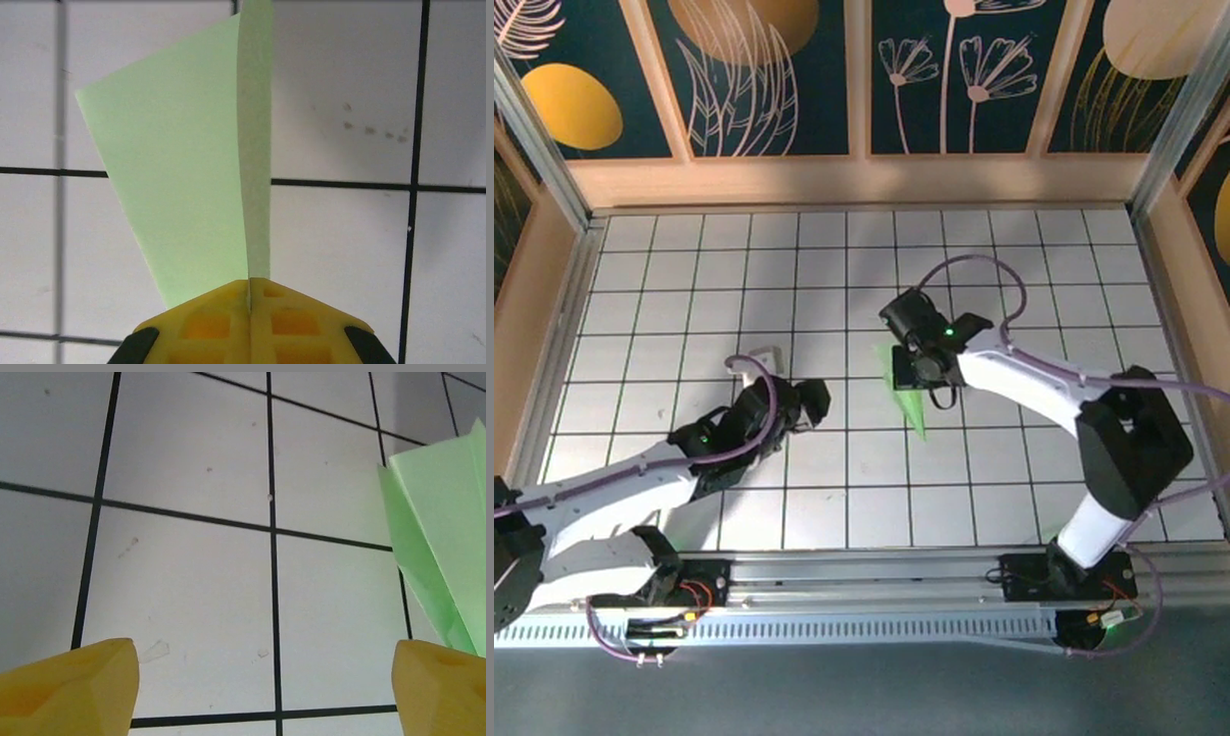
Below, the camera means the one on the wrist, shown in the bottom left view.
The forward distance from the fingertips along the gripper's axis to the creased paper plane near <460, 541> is 14.2cm.
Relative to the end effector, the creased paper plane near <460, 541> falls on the right.
